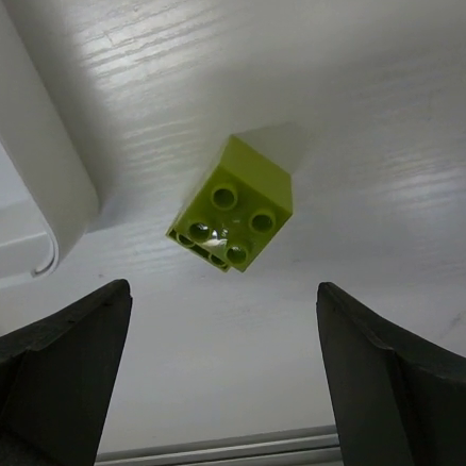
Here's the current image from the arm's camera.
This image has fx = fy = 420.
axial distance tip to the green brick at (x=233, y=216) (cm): 2
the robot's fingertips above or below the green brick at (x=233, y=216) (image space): below
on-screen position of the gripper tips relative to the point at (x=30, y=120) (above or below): below
